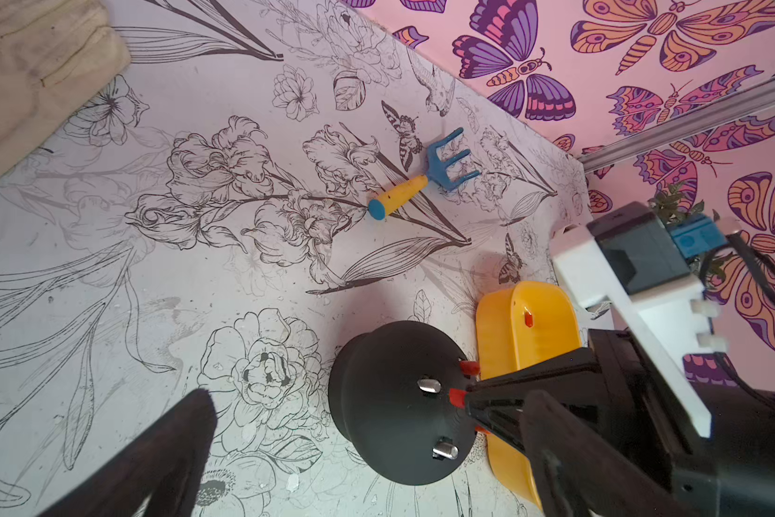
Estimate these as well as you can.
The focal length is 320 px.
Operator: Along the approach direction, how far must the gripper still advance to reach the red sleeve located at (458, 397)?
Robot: Roughly 82mm.
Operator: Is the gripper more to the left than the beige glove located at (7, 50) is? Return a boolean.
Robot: False
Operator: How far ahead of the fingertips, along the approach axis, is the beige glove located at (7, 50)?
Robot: Still 187mm.
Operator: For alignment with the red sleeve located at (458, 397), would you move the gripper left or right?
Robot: The answer is right.
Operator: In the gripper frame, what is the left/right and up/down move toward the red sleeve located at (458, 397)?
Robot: Shift 61mm right and 106mm down.
